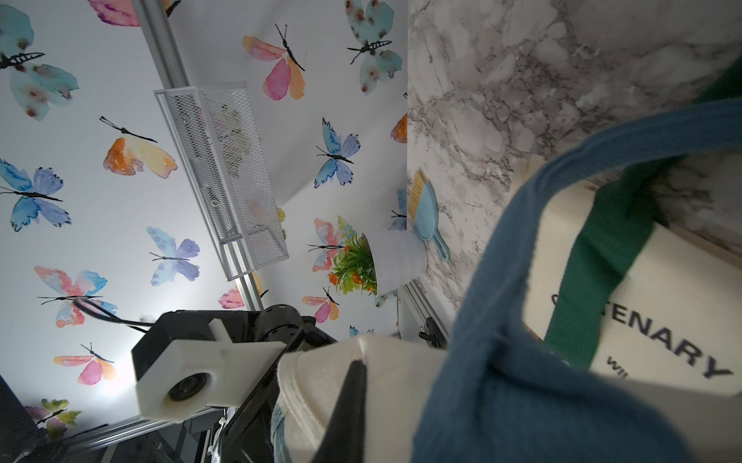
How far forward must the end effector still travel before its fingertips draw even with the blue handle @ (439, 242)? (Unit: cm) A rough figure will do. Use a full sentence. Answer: The forward distance from the fingertips along the gripper's pointing direction to the blue handle @ (439, 242) is 34 cm.
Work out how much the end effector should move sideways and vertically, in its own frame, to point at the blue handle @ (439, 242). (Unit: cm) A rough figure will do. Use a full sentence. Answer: Aligning the claw with the blue handle @ (439, 242) in the gripper's frame takes 11 cm right and 13 cm down.
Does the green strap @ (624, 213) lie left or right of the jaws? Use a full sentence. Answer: Measured against the claw, the green strap @ (624, 213) lies right.
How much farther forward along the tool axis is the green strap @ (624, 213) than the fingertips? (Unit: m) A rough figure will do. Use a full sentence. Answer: The forward offset of the green strap @ (624, 213) from the gripper's fingertips along the tool axis is 0.10 m.
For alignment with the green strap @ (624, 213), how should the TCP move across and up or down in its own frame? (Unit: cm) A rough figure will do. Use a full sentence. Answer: The sideways and vertical offset from the gripper's axis to the green strap @ (624, 213) is 16 cm right and 2 cm up.
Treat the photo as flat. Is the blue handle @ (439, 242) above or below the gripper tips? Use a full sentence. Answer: The blue handle @ (439, 242) appears above the gripper tips in the photo.
